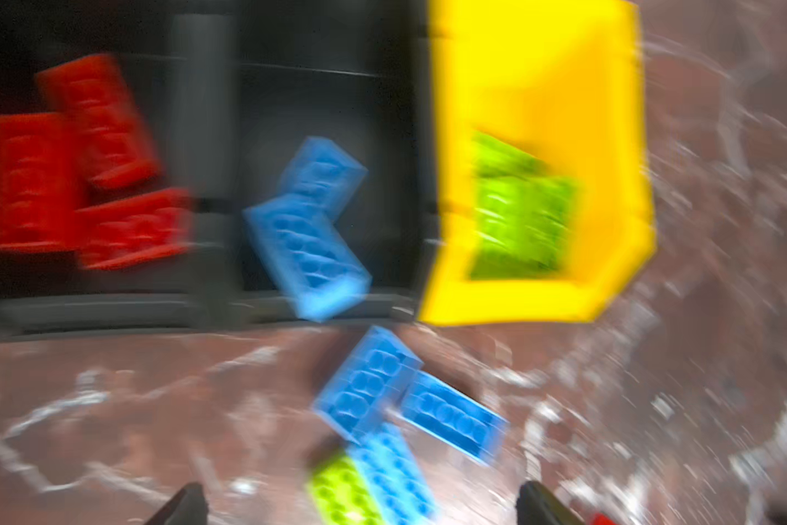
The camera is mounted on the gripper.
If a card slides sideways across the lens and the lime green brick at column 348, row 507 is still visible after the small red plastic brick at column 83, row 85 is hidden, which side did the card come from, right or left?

left

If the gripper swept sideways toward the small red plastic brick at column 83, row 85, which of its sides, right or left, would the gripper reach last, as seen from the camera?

left

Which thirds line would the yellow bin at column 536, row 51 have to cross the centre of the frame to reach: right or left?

left

